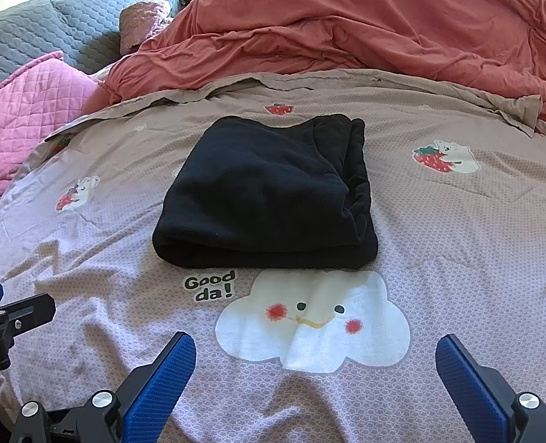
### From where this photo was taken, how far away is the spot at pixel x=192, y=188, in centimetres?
27.3 cm

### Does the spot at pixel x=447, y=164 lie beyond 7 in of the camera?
yes

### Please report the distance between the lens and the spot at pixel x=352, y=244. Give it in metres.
0.234 m

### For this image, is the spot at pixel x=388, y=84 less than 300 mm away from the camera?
no

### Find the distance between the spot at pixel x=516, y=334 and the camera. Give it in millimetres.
159 mm

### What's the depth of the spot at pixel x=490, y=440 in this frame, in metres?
0.047 m

